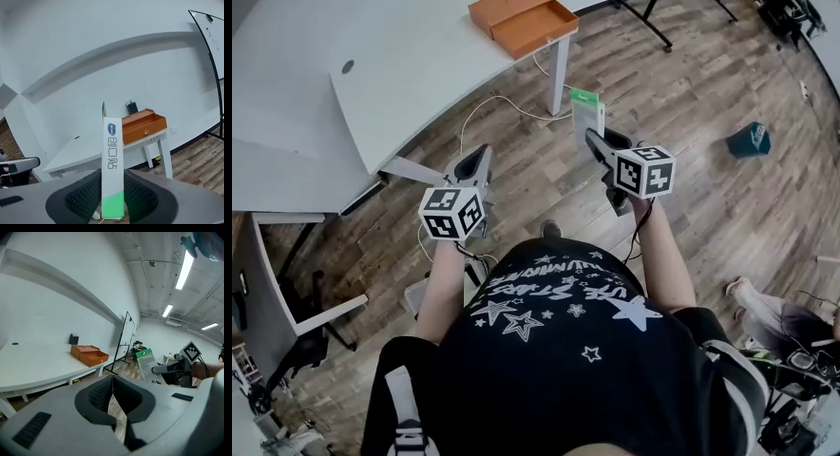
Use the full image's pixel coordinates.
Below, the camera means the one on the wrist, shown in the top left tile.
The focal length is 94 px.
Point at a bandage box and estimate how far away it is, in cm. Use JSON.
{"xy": [112, 164], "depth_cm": 9.6}
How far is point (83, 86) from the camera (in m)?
1.010
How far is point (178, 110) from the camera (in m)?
1.128
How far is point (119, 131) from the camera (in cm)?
10.6
